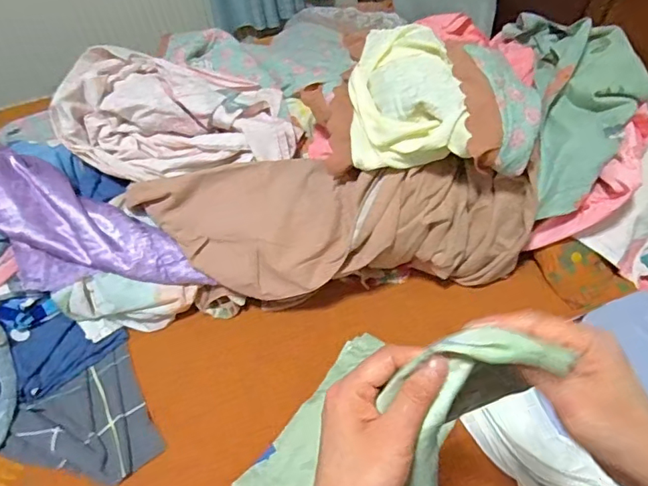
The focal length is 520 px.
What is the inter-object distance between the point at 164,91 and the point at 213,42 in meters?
0.233

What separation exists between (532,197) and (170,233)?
2.183 feet

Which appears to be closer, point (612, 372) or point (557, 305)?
point (612, 372)

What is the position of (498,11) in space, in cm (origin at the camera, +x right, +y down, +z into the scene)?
(47.2, -62.8, 139.9)

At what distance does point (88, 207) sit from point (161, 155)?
169 mm

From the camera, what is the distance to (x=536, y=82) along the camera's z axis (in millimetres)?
985

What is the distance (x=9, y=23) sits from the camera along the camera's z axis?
6.053ft

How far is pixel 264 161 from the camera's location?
0.994 m

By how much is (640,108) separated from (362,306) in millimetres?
620

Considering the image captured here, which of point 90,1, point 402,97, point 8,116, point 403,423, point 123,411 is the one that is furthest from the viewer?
point 90,1

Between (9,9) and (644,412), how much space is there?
221.2cm

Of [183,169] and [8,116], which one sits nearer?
[183,169]

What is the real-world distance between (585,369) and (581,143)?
2.254ft

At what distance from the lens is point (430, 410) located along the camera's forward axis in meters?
0.300

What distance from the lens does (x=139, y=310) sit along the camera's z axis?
101.6 cm

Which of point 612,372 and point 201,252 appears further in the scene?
point 201,252

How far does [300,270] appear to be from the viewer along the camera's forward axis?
0.968 meters

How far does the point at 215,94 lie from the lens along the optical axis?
3.329ft

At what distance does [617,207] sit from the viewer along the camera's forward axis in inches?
35.57

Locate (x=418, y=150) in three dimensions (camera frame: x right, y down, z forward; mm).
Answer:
(152, -150, 835)

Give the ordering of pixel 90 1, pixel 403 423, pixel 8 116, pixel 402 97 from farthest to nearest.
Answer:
pixel 90 1 → pixel 8 116 → pixel 402 97 → pixel 403 423

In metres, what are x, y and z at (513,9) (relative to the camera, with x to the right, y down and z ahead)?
(0.506, -0.622, 1.377)

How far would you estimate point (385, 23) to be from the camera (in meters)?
1.529
